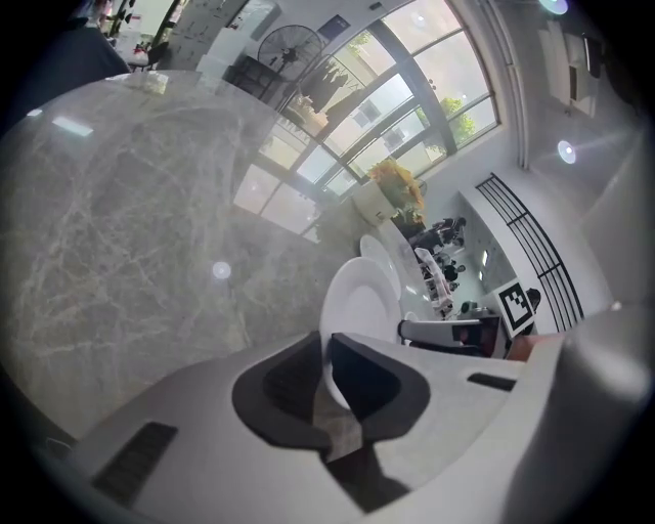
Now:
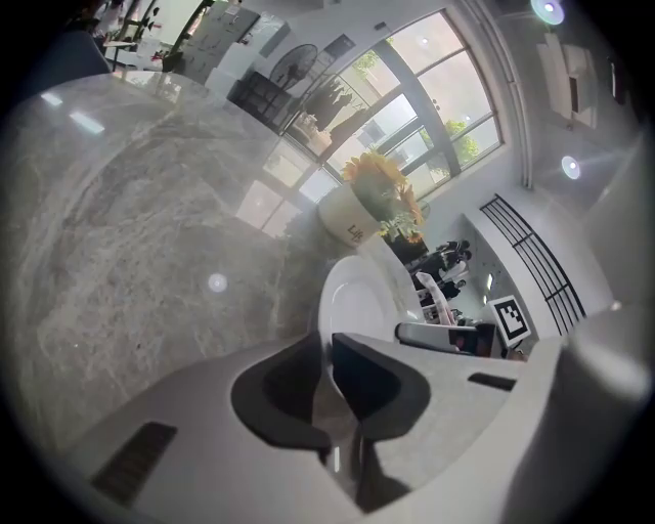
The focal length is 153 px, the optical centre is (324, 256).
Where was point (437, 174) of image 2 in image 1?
[433, 152]
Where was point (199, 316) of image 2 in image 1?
[330, 265]
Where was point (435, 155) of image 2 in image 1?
[431, 133]
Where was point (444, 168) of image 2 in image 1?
[441, 146]
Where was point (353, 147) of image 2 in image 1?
[350, 127]
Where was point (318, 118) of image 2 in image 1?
[314, 99]
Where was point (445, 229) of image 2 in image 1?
[442, 207]
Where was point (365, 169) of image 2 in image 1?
[386, 172]
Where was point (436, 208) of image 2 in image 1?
[433, 186]
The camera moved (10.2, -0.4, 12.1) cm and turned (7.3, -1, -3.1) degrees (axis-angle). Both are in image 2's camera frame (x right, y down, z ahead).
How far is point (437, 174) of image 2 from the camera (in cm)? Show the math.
Same point in image 1: (433, 152)
Lens distortion: too large to triangulate
Depth by eye ≈ 306.5 cm
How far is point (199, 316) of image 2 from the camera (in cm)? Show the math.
Same point in image 1: (330, 265)
Lens distortion: too large to triangulate
Depth by eye ≈ 8.9 cm
